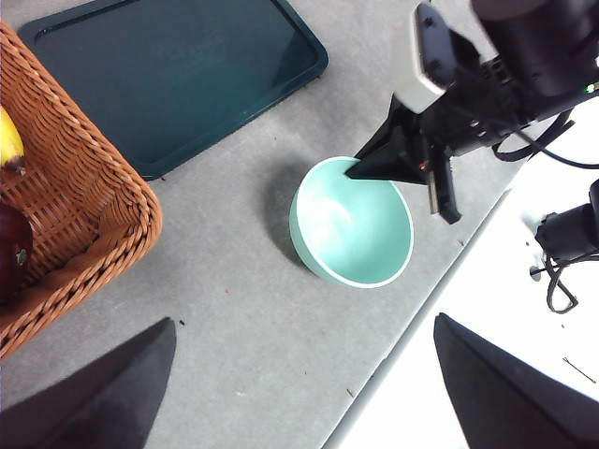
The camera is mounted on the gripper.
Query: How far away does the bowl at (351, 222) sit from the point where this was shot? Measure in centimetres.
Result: 42.9 centimetres.
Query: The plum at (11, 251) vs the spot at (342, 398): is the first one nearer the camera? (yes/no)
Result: Yes.
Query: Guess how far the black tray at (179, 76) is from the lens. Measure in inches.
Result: 15.7 inches.
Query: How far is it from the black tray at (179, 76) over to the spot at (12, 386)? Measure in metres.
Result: 0.283 metres.
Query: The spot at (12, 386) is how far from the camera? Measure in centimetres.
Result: 28.0 centimetres.
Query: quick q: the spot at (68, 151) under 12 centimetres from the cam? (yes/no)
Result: No.
